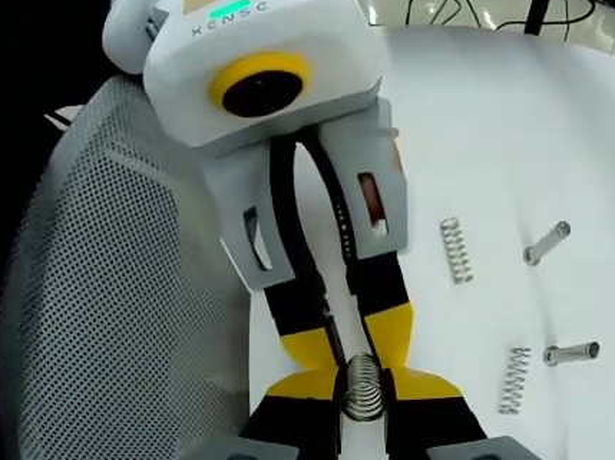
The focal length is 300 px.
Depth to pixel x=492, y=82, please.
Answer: Roughly 29.1 cm.
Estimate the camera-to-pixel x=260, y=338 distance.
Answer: Its depth is about 22.6 cm.
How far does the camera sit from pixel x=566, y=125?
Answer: I'd estimate 24.3 cm.
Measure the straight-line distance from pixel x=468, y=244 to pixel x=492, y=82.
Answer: Straight line: 23.0 cm.
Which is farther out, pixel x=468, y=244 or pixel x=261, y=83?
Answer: That would be pixel x=468, y=244.
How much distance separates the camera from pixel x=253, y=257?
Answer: I'd estimate 12.6 cm.
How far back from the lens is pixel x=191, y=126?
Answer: The depth is 8.7 cm.
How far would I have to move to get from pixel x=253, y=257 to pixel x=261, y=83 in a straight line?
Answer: Around 7.5 cm, point to point.
